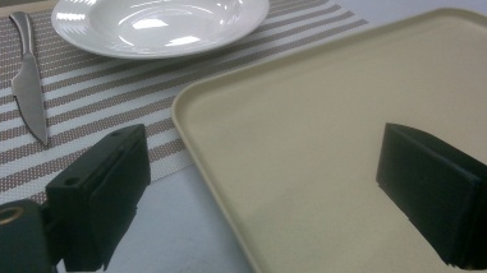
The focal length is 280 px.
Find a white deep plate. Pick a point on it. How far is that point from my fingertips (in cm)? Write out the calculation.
Where the fingertips would meet: at (260, 138), depth: about 11.4 cm
White deep plate: at (152, 13), depth: about 32.2 cm
Forward = object depth - fingertip depth = 32.2 - 11.4 = 20.8 cm
Right of the fingertips: about -10.7 cm
Down from the fingertips: about -13.2 cm
Distance = sqrt(forward^2 + right^2 + down^2) = sqrt(20.8^2 + (-10.7)^2 + (-13.2)^2) = 26.9 cm
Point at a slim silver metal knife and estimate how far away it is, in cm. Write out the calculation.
Position in the image: (26, 79)
Edges: (12, 81), (38, 77)
Apparent size = sqrt((38 - 12)^2 + (81 - 77)^2) = 26 px
True size: about 2.2 cm
Depth = focal length * true size / apparent size = 280 * 2.2 / 26 = 23.7 cm
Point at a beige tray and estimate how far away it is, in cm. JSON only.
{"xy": [280, 123], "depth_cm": 21.2}
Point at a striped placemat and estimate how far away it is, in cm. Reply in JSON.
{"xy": [108, 93], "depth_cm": 23.2}
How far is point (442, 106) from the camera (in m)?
0.230
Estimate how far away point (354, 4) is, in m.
0.368
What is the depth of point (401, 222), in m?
0.161
